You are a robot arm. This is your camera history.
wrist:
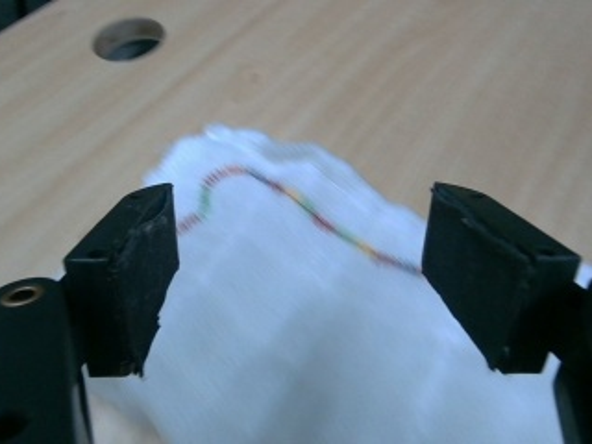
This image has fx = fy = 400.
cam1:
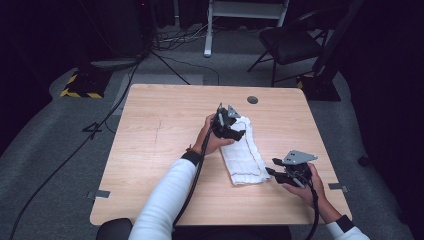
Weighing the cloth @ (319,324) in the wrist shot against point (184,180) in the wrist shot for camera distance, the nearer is the cloth @ (319,324) in the wrist shot.
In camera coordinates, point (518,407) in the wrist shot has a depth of 148 mm.
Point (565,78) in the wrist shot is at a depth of 245 mm.
